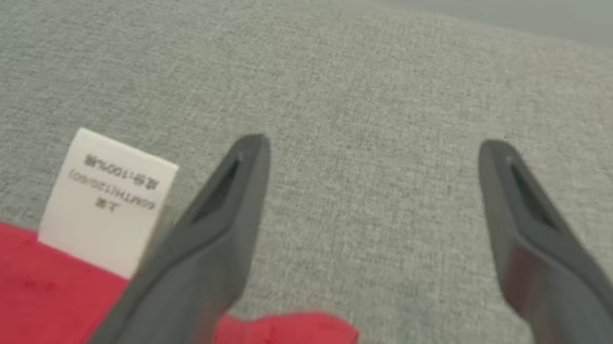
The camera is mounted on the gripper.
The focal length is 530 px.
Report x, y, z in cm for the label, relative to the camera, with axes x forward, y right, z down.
(12.8, -6.6, 1.9)
